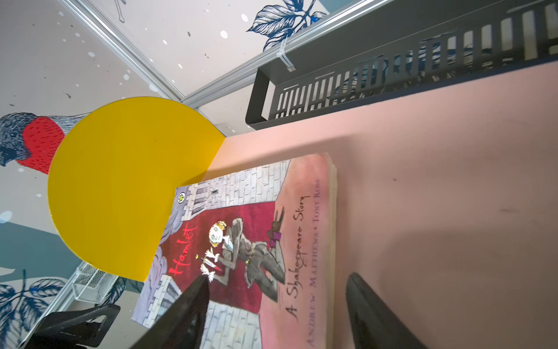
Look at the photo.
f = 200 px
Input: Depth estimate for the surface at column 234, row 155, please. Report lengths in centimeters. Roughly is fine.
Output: 26 cm
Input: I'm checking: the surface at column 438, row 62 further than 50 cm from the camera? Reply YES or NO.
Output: NO
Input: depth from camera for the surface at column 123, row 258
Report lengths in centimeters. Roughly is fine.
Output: 21 cm
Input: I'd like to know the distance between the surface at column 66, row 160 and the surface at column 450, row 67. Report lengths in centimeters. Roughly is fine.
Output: 41 cm
